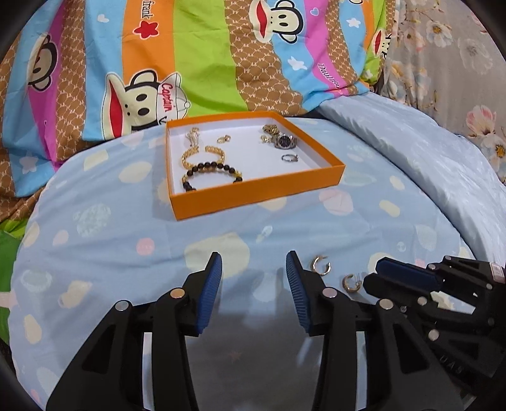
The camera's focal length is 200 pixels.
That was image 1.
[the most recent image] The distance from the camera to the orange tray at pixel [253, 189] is 191 mm.
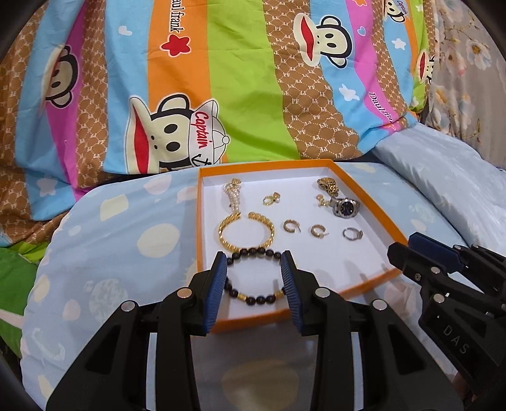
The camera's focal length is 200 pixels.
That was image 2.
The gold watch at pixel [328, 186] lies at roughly 267 mm from the camera.
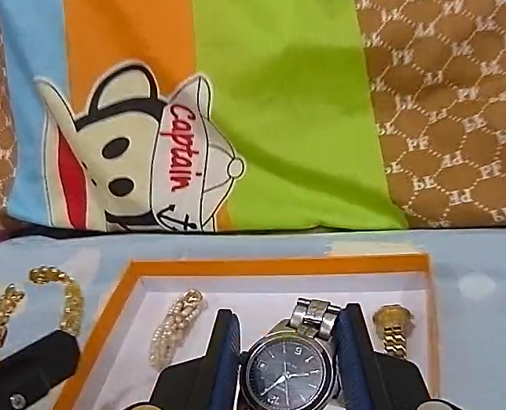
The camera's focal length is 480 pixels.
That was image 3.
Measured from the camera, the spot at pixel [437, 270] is 307 mm away.
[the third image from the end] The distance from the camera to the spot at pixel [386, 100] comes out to 660 mm.
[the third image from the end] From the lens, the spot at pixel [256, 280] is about 146 mm away.
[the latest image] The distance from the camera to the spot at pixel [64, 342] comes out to 166 mm.
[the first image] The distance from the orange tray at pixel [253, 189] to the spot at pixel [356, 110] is 442 mm.
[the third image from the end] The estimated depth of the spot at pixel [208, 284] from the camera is 88 mm.
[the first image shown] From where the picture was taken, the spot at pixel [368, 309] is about 67 mm away.
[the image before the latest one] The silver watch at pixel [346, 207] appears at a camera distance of 228 mm.
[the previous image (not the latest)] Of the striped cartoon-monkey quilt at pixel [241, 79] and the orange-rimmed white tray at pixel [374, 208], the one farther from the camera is the striped cartoon-monkey quilt.
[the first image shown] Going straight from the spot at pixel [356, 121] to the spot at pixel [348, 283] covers 378 mm.
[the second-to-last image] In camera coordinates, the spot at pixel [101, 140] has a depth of 318 mm.
